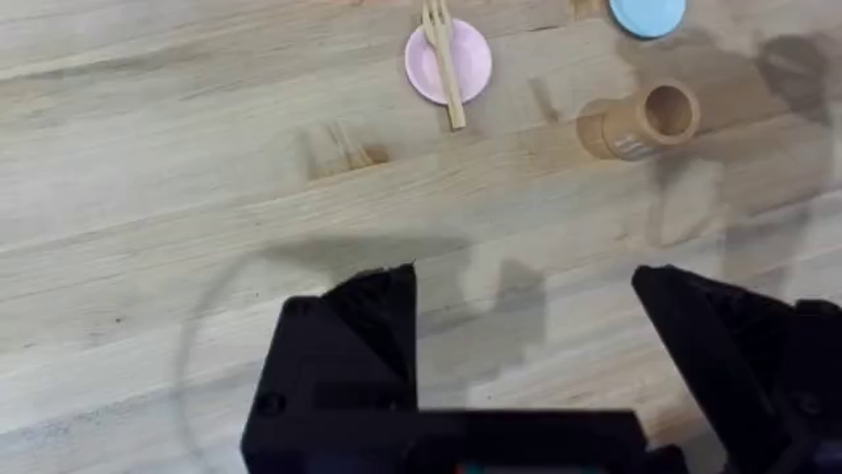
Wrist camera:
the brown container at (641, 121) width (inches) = 2.2
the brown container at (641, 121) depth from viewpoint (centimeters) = 40.0
